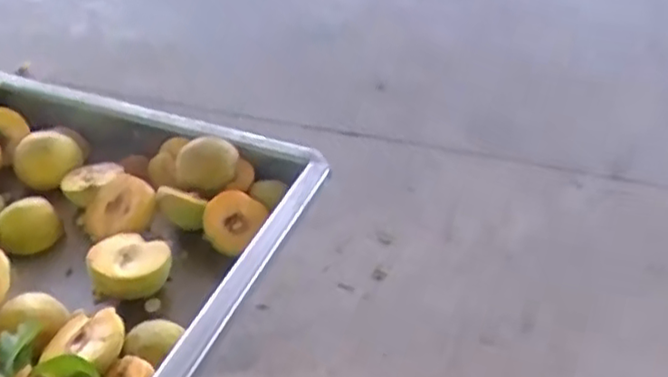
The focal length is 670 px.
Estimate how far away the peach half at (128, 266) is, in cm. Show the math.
Edge pixels: (85, 261), (172, 261)
True size ≈ 7.1 cm
Apparent size = 172 - 85 = 87 px
Distance = focal length · true size / apparent size = 670 · 7.1 / 87 = 54.7 cm
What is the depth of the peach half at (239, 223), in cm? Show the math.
Edge pixels: (249, 195), (212, 246)
True size ≈ 5.8 cm
Apparent size = √((249 - 212)² + (246 - 195)²) = 63 px
Distance = focal length · true size / apparent size = 670 · 5.8 / 63 = 61.7 cm
